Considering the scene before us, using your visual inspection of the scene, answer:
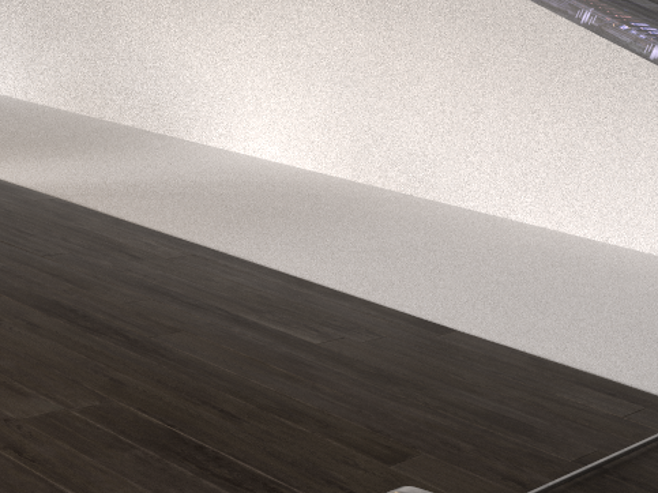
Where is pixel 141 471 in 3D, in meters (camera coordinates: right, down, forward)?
(-0.32, 0.38, 2.04)

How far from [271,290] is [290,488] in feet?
4.16

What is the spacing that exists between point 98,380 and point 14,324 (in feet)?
1.27

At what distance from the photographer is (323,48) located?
532 centimetres

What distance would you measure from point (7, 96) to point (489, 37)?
10.7ft

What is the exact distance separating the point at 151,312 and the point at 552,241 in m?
1.96

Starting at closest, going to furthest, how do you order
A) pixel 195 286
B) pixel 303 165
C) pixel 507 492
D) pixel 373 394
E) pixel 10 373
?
pixel 507 492 < pixel 10 373 < pixel 373 394 < pixel 195 286 < pixel 303 165

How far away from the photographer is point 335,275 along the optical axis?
11.7ft

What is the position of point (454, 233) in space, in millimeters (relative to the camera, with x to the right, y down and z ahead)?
(447, -49, 4403)

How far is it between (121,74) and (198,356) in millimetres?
3787

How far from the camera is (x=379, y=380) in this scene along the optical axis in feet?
8.78

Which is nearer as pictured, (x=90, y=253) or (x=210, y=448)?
(x=210, y=448)

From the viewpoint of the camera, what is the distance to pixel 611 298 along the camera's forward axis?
146 inches

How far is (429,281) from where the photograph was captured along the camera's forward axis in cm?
365

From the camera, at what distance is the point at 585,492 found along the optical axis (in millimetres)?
2221

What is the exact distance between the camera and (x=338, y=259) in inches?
149

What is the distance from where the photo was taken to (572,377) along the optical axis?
9.42 feet

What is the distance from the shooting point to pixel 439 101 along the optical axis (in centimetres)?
497

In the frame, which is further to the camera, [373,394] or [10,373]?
[373,394]

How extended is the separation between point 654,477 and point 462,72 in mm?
2787

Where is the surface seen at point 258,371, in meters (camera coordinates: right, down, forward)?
(-0.15, 0.27, 2.63)

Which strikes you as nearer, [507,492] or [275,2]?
[507,492]

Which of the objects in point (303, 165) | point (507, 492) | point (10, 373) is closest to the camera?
point (507, 492)
